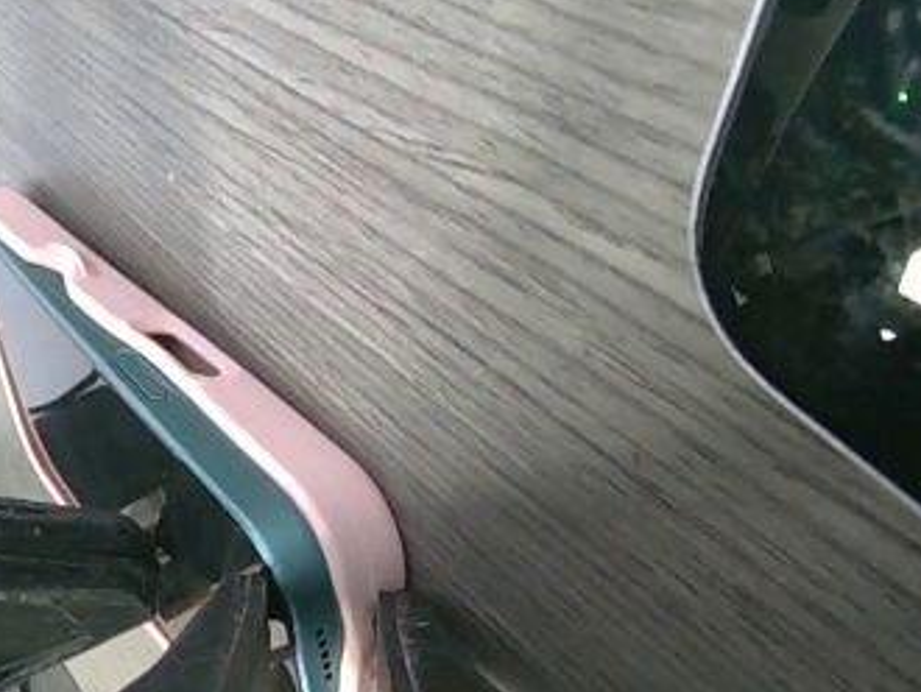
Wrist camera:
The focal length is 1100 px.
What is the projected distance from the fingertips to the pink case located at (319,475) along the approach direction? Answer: 1.2 cm
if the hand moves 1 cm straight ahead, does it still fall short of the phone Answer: yep
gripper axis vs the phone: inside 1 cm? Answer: nope
